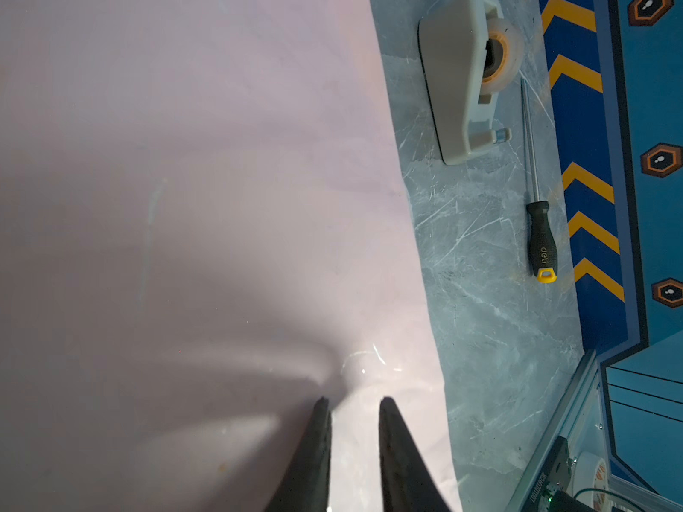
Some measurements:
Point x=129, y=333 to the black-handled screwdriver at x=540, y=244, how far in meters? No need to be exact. 0.41 metres.
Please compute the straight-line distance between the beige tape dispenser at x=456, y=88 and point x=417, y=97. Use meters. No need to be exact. 0.03 metres.
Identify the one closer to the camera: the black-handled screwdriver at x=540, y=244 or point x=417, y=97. Point x=417, y=97.
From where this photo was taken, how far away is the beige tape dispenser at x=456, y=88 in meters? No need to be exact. 0.23 metres.
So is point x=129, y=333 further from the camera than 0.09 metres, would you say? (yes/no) No.
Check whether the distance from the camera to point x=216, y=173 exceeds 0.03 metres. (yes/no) Yes.
